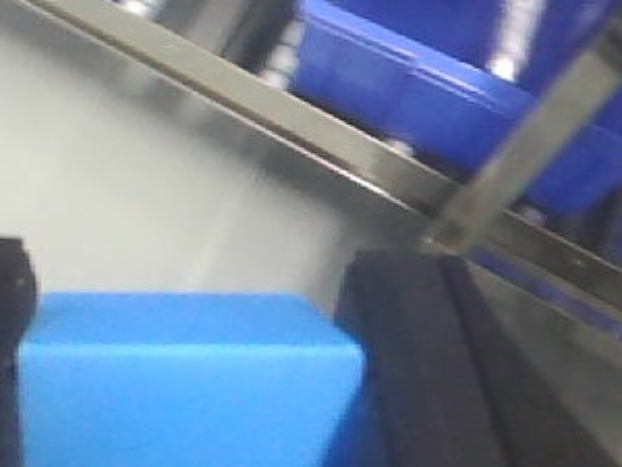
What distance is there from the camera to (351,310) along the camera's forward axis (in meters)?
0.115

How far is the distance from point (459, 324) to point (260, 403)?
22 millimetres

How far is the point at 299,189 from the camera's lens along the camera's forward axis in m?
1.225

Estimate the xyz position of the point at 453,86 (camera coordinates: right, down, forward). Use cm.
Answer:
(12.0, -12.6, 89.5)

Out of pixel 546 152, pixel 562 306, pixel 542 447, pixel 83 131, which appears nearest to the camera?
pixel 542 447

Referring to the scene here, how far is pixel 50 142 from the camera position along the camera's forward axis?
1.157m

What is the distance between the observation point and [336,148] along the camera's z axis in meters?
1.054

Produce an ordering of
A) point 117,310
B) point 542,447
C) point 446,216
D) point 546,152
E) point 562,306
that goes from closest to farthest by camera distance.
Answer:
point 542,447 → point 117,310 → point 546,152 → point 446,216 → point 562,306

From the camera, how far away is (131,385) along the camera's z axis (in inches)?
4.14

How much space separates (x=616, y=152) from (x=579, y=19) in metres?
0.266

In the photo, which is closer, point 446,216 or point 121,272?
point 446,216

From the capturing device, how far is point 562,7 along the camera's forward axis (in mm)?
1125

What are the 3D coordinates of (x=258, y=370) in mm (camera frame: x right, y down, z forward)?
(-5, 14, 107)

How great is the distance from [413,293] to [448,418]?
20mm

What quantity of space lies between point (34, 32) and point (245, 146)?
0.295 m

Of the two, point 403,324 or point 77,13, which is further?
point 77,13

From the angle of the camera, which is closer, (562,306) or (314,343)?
(314,343)

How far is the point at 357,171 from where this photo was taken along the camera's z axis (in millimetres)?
1075

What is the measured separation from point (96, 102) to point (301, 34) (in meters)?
0.368

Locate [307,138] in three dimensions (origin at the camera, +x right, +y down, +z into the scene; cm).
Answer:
(-0.2, -9.7, 105.7)

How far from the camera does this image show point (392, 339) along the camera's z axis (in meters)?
0.106

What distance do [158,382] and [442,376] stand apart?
28mm

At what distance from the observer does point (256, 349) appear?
0.349 ft
